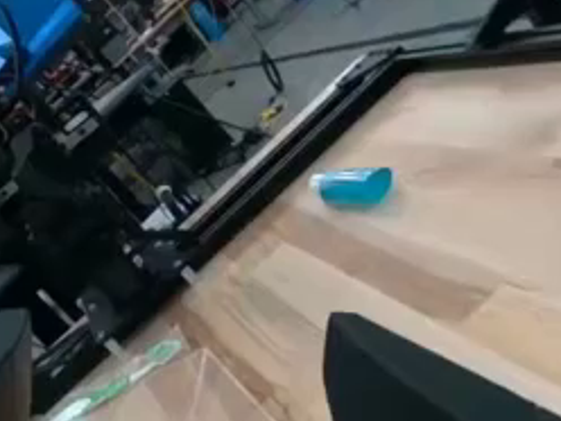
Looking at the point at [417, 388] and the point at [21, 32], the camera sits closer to the point at [417, 388].
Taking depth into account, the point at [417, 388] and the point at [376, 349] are 11 millimetres apart.
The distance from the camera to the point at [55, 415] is 702 millimetres.
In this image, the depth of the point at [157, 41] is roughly 5399 millimetres.
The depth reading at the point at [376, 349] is 95 millimetres.
